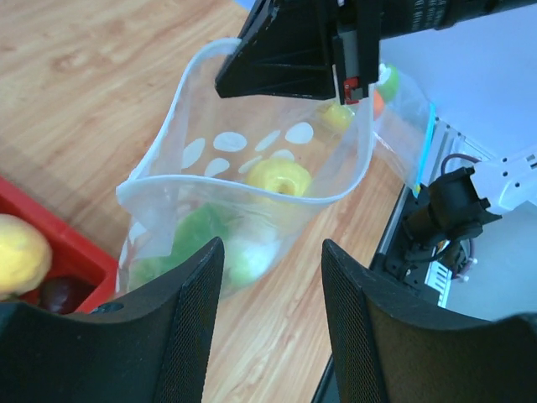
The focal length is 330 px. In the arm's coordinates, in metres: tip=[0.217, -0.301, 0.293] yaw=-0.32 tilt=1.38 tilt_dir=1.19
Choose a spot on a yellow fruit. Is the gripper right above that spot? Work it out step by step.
Yellow fruit: pixel (25, 249)
Spot straight below the gripper: (204, 333)
Gap right in the picture ≈ -0.179 m
Gap up in the picture ≈ 0.054 m
Picture right, in the arm's axes = (cos(yaw), sin(yaw)) = (cos(-0.32), sin(-0.32)) = (0.949, -0.315)
Picture up, in the arm's axes = (-sin(yaw), cos(yaw)) = (0.315, 0.949)
Move = gap right × picture right + gap up × picture up = -0.179 × (0.949, -0.315) + 0.054 × (0.315, 0.949) = (-0.153, 0.108) m
Goal = tip + move = (0.217, -0.301) + (-0.153, 0.108) = (0.064, -0.193) m
Length of the move = √((-0.153)² + 0.108²) = 0.187 m
Lined up (within 0.02 m)? 0.187 ≥ 0.02, so no
